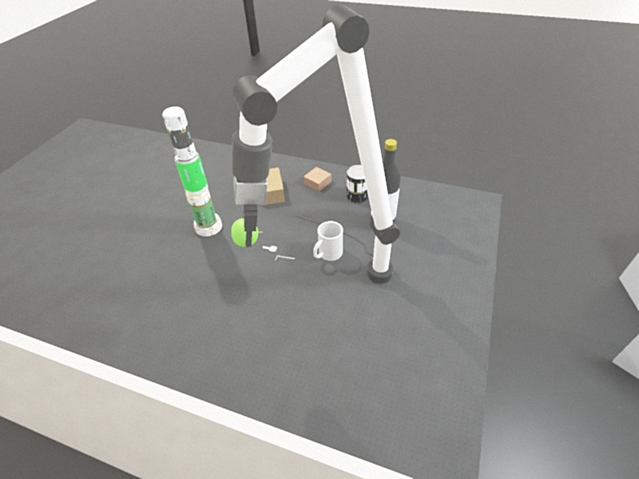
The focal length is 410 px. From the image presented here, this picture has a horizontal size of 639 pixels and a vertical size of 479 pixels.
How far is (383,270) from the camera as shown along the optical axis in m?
1.139

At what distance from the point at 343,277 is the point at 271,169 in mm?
507

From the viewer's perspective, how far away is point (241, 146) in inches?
26.79

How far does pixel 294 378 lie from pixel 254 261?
39.5cm

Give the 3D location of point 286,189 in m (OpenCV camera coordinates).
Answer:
(-0.118, -0.178, 1.466)

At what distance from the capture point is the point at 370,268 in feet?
3.788

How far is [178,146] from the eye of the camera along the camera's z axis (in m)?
1.089

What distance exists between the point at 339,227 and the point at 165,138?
3.147 ft

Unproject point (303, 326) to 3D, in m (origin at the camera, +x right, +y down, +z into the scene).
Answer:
(-0.040, 0.227, 1.071)

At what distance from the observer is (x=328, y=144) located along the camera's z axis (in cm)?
288.7

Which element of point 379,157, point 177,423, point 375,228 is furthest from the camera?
point 375,228

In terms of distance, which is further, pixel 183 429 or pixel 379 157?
pixel 379 157

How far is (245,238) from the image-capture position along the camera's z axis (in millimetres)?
843

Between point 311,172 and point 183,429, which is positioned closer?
point 183,429

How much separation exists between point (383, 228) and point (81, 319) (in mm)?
840

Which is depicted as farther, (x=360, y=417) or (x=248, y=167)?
(x=360, y=417)

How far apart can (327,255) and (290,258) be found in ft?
0.378

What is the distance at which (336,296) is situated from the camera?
1.135m

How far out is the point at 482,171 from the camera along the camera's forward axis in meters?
2.620

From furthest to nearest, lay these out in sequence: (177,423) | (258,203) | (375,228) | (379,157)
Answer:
(375,228) > (379,157) > (258,203) > (177,423)

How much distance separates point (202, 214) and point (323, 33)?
2.474 ft

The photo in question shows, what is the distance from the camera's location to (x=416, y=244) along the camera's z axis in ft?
4.132

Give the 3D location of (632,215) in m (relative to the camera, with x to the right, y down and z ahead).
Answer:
(1.742, -0.136, 2.297)
